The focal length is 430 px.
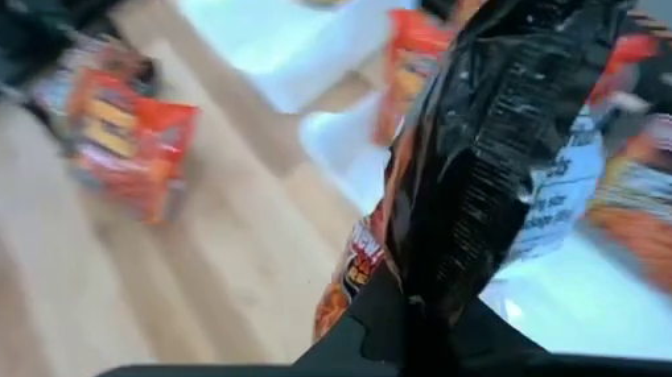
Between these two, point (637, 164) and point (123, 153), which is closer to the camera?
point (637, 164)

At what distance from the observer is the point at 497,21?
70 mm

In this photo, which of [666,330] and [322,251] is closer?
[666,330]

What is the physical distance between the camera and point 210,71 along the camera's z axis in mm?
490

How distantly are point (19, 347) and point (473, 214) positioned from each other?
19.19 inches

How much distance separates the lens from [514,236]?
6.5cm

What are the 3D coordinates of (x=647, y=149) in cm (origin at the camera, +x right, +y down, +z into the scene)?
(18.9, -2.4, 24.7)

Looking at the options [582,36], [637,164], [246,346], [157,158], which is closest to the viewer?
[582,36]

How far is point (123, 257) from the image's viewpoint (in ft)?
1.37

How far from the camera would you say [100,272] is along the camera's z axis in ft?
1.36

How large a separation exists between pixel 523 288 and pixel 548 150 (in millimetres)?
278

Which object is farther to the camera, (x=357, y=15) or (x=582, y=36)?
(x=357, y=15)

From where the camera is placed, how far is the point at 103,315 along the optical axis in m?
0.40

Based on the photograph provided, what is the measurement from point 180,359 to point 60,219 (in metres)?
0.22

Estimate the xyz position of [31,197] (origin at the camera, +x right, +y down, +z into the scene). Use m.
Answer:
(-0.337, 0.010, 0.483)

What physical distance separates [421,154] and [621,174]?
9.73 inches

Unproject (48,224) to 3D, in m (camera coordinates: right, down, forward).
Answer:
(-0.304, 0.039, 0.460)

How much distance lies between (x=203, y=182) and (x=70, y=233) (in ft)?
0.50

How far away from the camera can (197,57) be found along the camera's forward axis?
1.658ft

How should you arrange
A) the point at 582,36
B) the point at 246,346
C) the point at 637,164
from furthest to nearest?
1. the point at 246,346
2. the point at 637,164
3. the point at 582,36

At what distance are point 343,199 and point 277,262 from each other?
8.0 cm

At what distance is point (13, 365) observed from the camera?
39.8 cm

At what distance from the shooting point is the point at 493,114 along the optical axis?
68 mm
